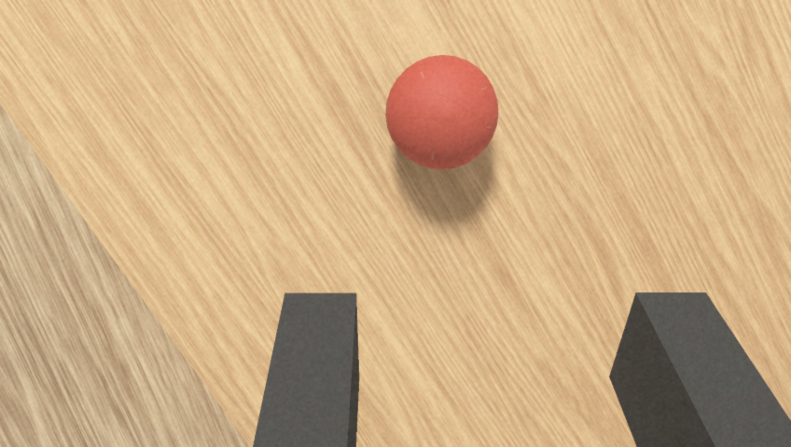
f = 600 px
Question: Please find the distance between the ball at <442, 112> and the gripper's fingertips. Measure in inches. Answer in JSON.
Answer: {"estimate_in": 4.4}

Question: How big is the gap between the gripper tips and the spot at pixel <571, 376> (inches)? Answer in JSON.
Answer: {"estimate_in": 7.2}

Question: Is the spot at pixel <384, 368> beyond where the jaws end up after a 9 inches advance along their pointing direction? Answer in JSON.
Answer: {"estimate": false}

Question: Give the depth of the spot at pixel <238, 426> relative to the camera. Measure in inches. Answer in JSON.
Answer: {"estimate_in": 10.6}

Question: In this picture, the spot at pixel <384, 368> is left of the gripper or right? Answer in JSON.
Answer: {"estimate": "left"}

